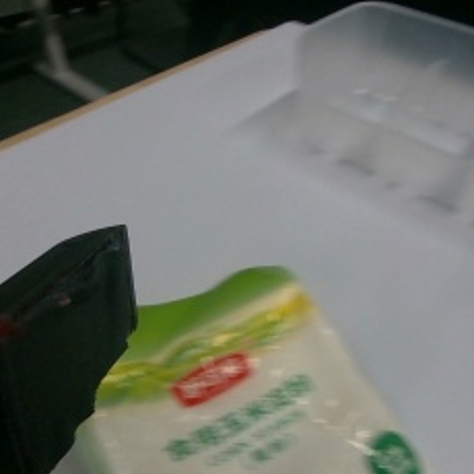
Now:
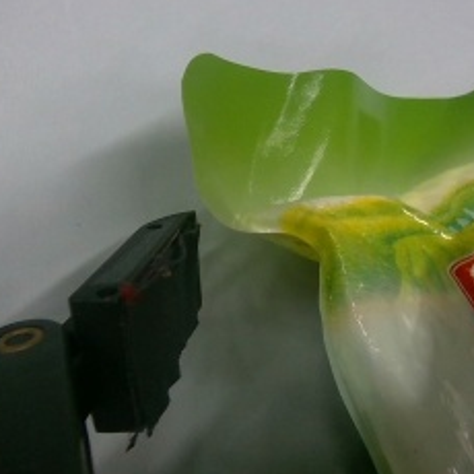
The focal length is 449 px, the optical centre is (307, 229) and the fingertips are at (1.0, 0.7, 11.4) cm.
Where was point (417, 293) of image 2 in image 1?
[138, 404]
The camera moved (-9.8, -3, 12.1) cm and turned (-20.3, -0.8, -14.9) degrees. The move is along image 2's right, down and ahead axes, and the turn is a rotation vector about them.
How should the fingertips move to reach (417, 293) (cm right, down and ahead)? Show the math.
In image 1: (138, 404)
Lens distortion: small
Corrected for the turn = (138, 404) rotated by (20.3, 0.8, 14.9) degrees = (137, 193)
Shift in x = 137 - 417 = -280 px
Pixels from centre = 137 - 307 = -170 px
Depth = (focal length * move right - pixels from centre * move ahead) / shift = (449 * (-9.8) - (-170) * 12.1) / (-280) = (-4400.2 - (-2057)) / (-280) = -2343.2 / (-280) = 8.4 cm
Right of the camera = (x - centre x) * depth / focal length = (417 - 307) * 8.4 / 449 = 2.1 cm
Down from the camera = (y - centre y) * depth / focal length = (293 - 229) * 8.4 / 449 = 1.2 cm
Offset = (right, down, depth) - fingertips = (2.1, 1.2, 8.4) - (1.0, 0.7, 11.4) = (1.1, 0.5, -3.0) cm
Would the fingertips close on that exact spot? maybe
